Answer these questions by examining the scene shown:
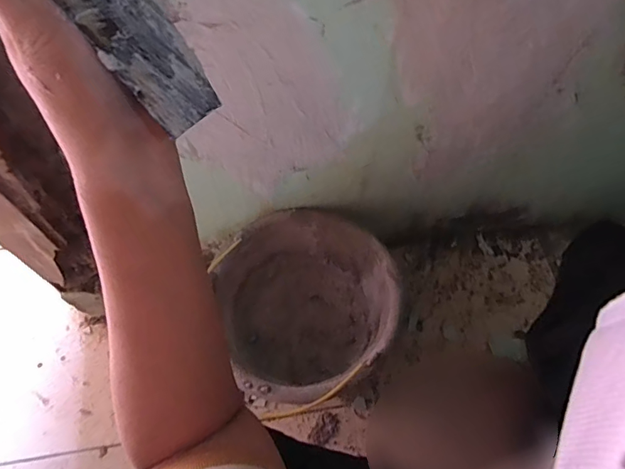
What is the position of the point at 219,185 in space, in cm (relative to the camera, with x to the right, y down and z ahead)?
(-13.1, -6.9, 63.1)

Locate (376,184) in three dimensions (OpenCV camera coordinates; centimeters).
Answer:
(9.8, -7.6, 67.9)

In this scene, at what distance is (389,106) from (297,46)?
0.470 feet

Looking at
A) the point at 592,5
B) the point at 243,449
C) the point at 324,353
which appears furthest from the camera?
the point at 324,353

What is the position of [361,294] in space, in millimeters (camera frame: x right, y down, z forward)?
(82, 101, 757)

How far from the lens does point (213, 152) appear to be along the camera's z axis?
0.552 metres

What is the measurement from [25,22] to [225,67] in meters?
0.258

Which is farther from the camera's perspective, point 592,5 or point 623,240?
point 623,240

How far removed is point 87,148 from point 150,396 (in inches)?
6.97

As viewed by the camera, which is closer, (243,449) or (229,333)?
(243,449)

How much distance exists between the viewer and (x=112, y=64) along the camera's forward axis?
0.213 meters

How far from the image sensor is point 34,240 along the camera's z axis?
554 mm

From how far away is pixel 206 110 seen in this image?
0.258 metres

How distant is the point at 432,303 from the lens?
2.787 feet

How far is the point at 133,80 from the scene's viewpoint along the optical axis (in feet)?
0.724

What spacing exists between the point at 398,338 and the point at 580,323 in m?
0.333

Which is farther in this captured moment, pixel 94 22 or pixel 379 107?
pixel 379 107

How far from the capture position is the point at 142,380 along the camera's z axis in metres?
0.308

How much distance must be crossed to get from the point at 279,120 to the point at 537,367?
45.2cm

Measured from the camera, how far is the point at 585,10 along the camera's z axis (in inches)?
17.47

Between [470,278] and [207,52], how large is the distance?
66.0 cm

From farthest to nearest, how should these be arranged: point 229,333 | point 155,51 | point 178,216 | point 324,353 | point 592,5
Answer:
point 324,353
point 229,333
point 592,5
point 178,216
point 155,51

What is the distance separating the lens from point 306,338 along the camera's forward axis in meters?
0.794
